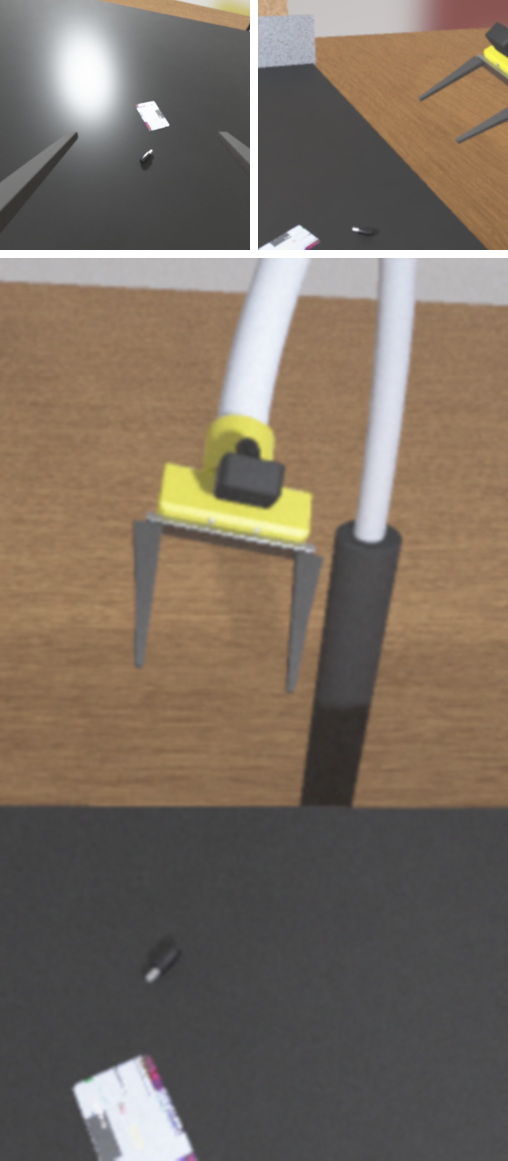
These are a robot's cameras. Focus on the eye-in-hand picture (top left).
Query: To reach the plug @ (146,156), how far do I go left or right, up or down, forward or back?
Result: 3 mm left, then 131 mm down, then 171 mm forward.
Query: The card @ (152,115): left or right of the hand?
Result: Right.
